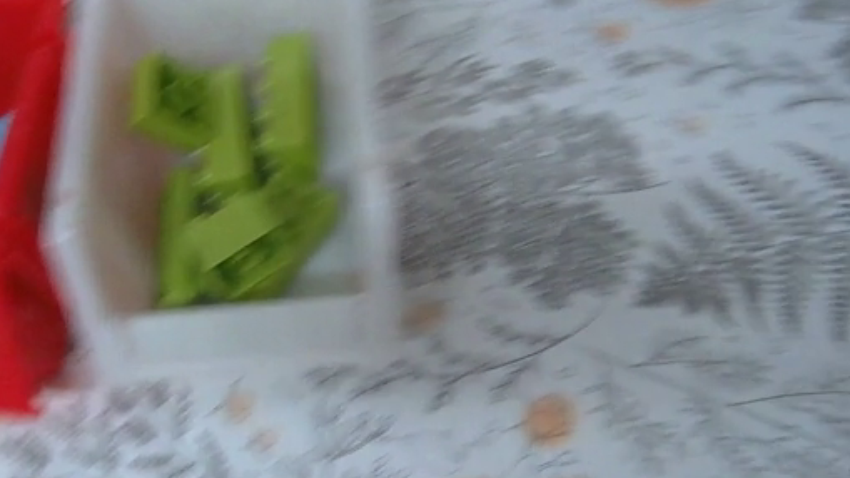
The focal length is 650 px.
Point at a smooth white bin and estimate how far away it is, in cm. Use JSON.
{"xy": [207, 4], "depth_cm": 30.0}
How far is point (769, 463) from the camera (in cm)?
25.0
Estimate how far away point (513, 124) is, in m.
0.320
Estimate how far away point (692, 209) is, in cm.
29.4
